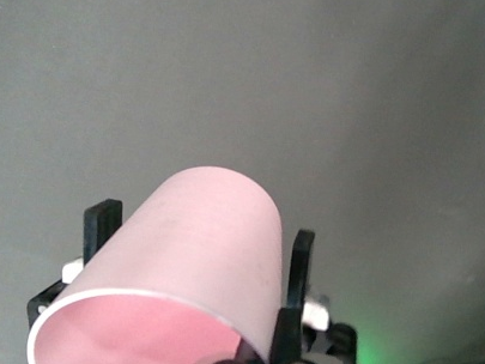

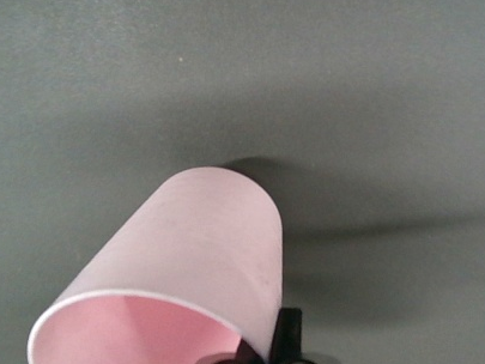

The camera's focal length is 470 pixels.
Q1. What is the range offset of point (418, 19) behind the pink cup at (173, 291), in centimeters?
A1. Relative to the pink cup at (173, 291), point (418, 19) is further back by 5.3 cm.

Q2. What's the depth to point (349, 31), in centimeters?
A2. Looking through the camera, point (349, 31) is about 17.6 cm away.

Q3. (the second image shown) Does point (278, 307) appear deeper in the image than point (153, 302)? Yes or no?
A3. No.

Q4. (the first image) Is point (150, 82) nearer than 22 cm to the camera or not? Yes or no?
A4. No.

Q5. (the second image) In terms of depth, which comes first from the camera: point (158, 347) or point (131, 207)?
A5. Comparing point (158, 347) with point (131, 207), the nearer to the camera is point (158, 347).

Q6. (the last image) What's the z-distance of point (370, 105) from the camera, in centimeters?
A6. The camera sees point (370, 105) at a depth of 18.3 cm.

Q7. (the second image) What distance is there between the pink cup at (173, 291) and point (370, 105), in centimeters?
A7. Going straight from the pink cup at (173, 291) to point (370, 105) covers 11.2 cm.

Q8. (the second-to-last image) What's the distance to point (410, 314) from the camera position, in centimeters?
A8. The range from the camera to point (410, 314) is 73.2 cm.

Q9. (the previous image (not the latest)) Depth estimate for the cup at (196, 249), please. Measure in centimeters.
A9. Measured from the camera, the cup at (196, 249) is 15.0 cm away.

